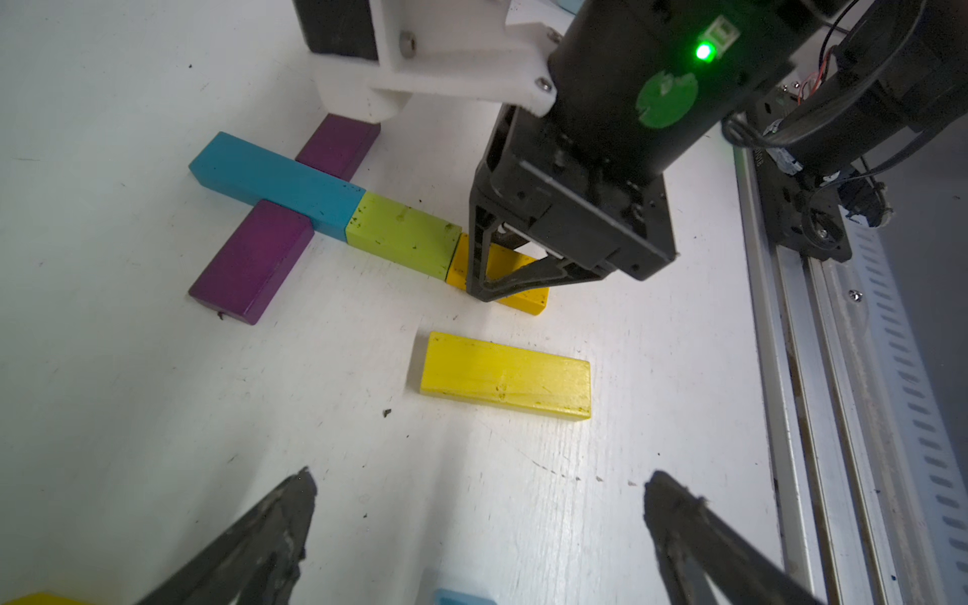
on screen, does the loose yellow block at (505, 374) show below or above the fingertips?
above

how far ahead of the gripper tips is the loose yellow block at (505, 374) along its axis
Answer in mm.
79

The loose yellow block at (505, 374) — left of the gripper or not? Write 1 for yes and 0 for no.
0

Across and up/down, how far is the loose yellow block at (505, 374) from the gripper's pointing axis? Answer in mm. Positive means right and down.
(14, 25)

